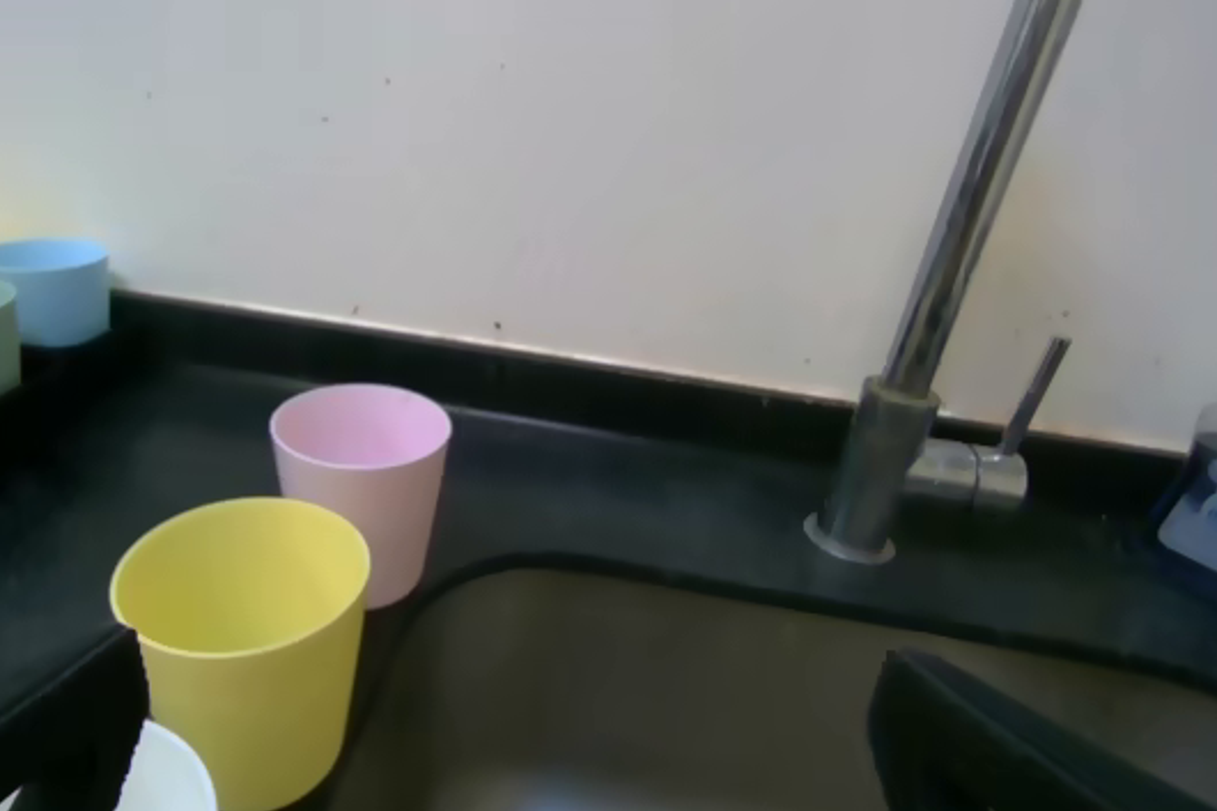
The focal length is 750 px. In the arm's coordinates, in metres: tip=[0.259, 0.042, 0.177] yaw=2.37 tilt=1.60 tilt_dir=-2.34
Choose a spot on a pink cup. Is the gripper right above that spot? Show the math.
Pink cup: at (361, 485)
Going straight down, the gripper lands: below the picture
Error right in the picture: about -0.057 m
Error up in the picture: about 0.176 m
Picture right, in the arm's axes = (cos(yaw), sin(yaw)) = (cos(2.37), sin(2.37)) = (-0.717, 0.697)
Picture up, in the arm's axes = (-sin(yaw), cos(yaw)) = (-0.697, -0.717)
Move = error right * picture right + error up * picture up = -0.057 * (-0.717, 0.697) + 0.176 * (-0.697, -0.717) = (-0.082, -0.166) m
Target = tip + move = (0.259, 0.042) + (-0.082, -0.166) = (0.177, -0.124) m
Distance to move = sqrt((-0.082)^2 + (-0.166)^2) = 0.185 m
Lined up (within 0.02 m)? 0.185 >= 0.02, so no
